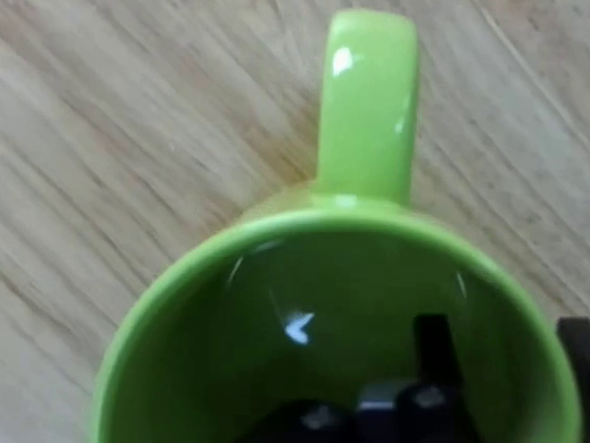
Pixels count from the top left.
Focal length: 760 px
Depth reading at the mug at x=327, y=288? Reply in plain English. About 0.217 meters.
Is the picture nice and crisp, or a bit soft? It's a bit soft and blurry.
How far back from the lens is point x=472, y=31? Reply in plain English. The depth is 0.210 meters.
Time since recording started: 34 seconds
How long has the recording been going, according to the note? It has been going for 34 seconds.
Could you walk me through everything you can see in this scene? A glossy lime-green mug is seen from above on a light surface with a wood-grain pattern, its handle pointing toward the top of the picture. Some dark shapes show at the lower part of the view, against the inside of the mug, and another dark shape sits at the right edge.
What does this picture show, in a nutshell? It shows a close-up view from above of a bright green mug with a handle on a wood-grain surface.
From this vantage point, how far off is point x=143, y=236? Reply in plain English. Approximately 0.225 meters.
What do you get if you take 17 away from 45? The result is 28.
